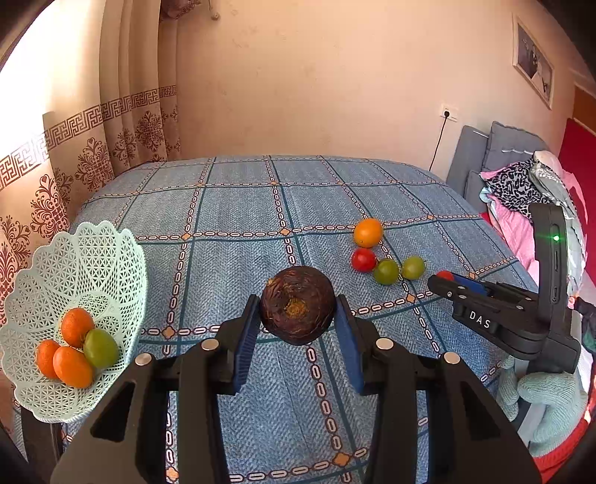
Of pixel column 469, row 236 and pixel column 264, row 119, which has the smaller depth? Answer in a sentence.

Of pixel column 469, row 236 and pixel column 264, row 119, the camera is closer to pixel column 469, row 236.

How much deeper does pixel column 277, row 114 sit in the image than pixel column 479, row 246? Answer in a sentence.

The difference in camera distance, pixel column 277, row 114 minus pixel column 479, row 246, is 65.5 cm.

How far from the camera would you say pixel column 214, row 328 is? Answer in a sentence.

Pixel column 214, row 328 lies at roughly 17.9 cm from the camera.

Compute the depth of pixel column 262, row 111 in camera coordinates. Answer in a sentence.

Measured from the camera, pixel column 262, row 111 is 93.5 cm away.

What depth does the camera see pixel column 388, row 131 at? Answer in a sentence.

From where the picture was taken, pixel column 388, row 131 is about 108.8 cm away.

